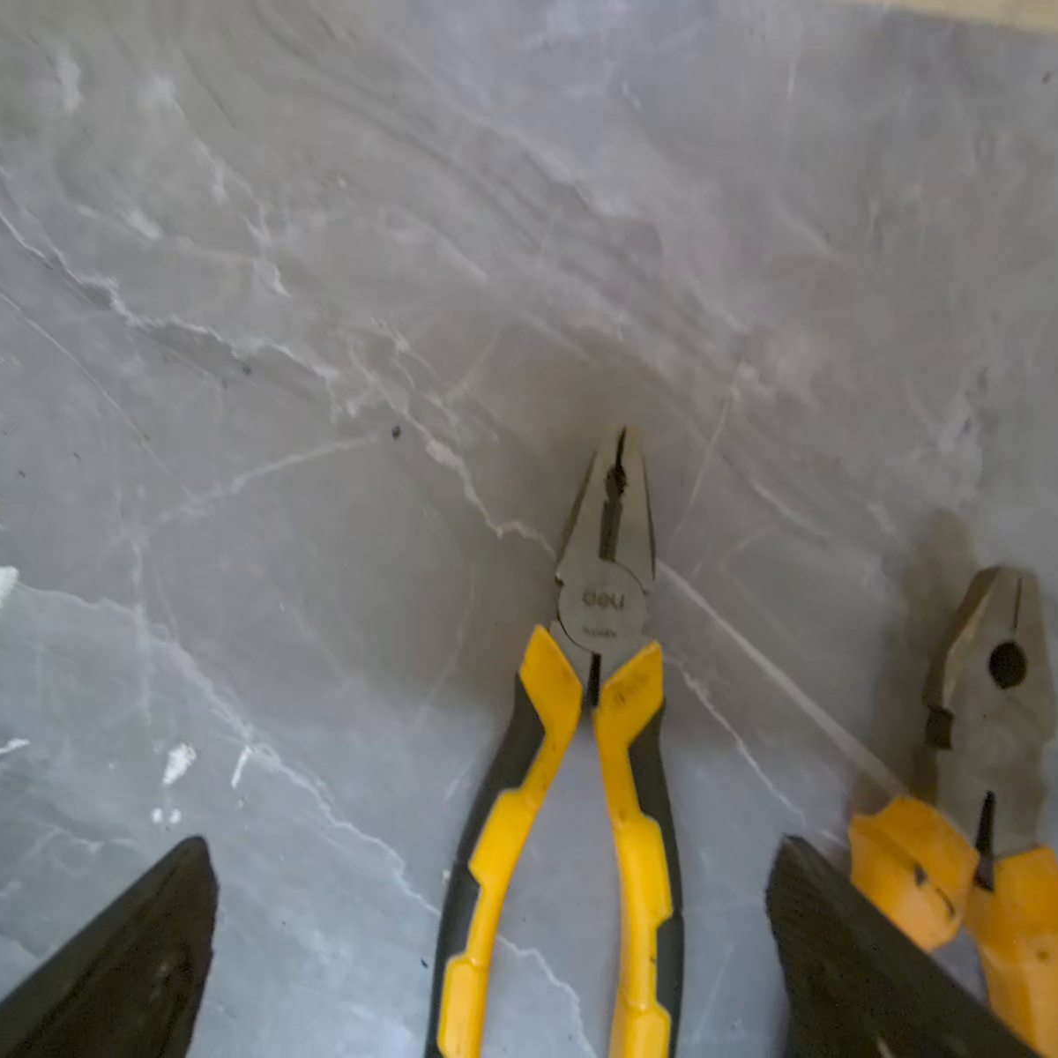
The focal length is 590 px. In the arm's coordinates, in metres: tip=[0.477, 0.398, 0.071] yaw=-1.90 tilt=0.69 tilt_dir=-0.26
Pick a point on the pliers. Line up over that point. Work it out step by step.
Pliers: at (941, 883)
Where the gripper would land: (490, 811)
Offset right in the image ≈ 0.097 m
Offset up in the image ≈ -0.012 m
Image right, in the arm's axes = (cos(yaw), sin(yaw)) = (cos(-1.90), sin(-1.90)) = (-0.323, -0.946)
Image up, in the arm's axes = (-sin(yaw), cos(yaw)) = (0.946, -0.323)
Move = offset right * image right + offset up * image up = 0.097 * (-0.323, -0.946) + (-0.012) * (0.946, -0.323) = (-0.043, -0.088) m
Target = tip + move = (0.477, 0.398) + (-0.043, -0.088) = (0.434, 0.310) m
Distance to move = sqrt((-0.043)^2 + (-0.088)^2) = 0.098 m
Already lined up (within 0.02 m)? 0.098 >= 0.02, so no
